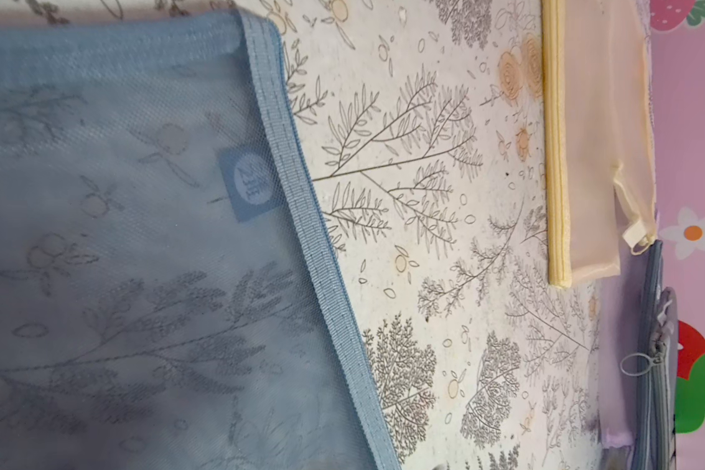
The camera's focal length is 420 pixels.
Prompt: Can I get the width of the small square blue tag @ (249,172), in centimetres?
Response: 1.8 cm

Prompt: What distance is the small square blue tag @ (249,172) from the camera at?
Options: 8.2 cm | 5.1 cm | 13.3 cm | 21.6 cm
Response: 13.3 cm

